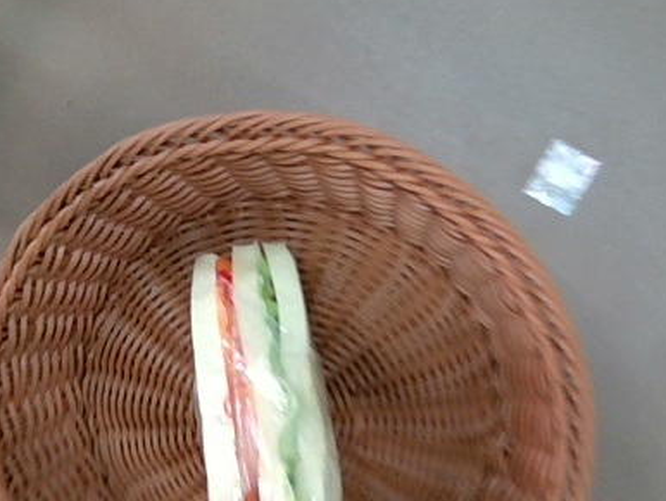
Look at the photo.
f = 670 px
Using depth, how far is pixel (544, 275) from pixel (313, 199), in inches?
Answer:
4.5 in
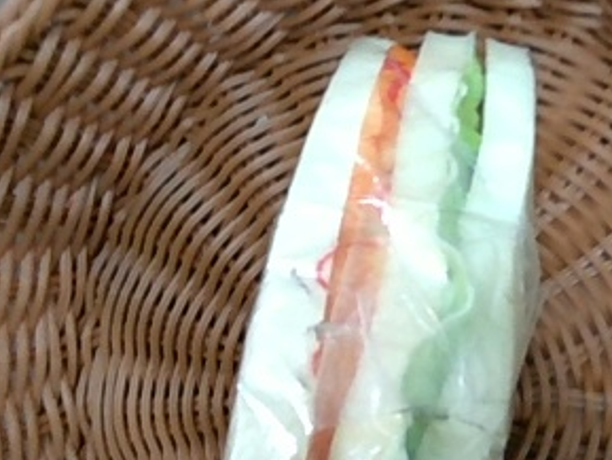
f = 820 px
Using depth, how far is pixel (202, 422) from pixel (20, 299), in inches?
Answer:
2.4 in
